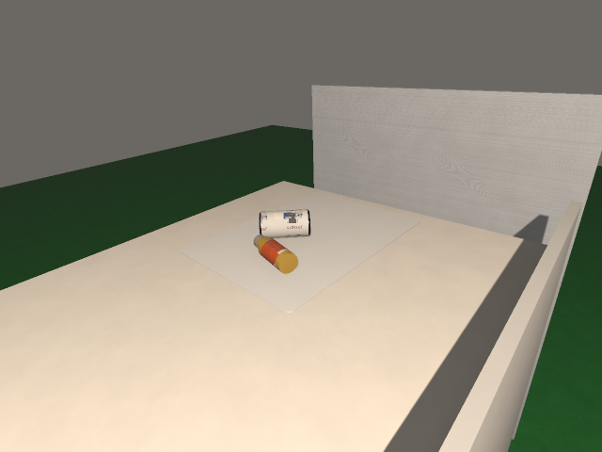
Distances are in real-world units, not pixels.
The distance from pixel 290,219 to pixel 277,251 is 13.6 cm.
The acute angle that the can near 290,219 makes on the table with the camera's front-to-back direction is 88°.
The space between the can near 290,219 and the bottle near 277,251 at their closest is 2.3 cm.
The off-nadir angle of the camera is 65°.
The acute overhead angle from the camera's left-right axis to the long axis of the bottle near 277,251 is 56°.
